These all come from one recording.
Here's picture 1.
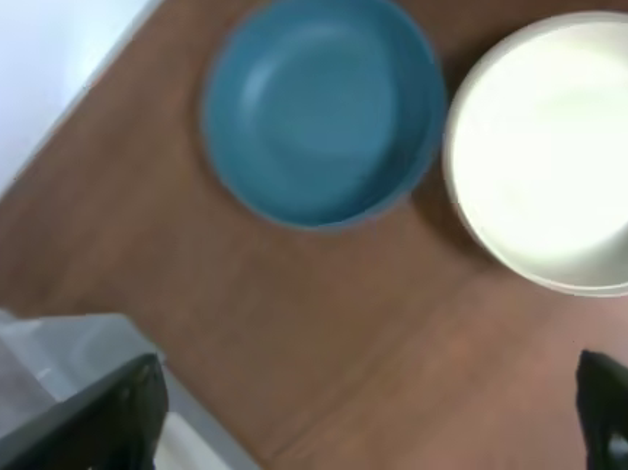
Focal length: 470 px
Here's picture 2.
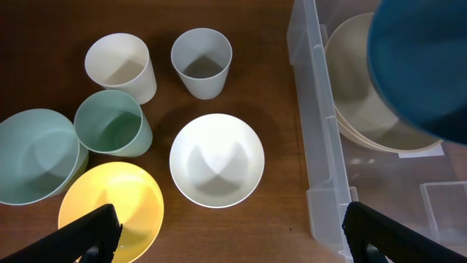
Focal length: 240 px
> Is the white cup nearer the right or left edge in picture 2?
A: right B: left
B
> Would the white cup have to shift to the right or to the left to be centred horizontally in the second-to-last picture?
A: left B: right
A
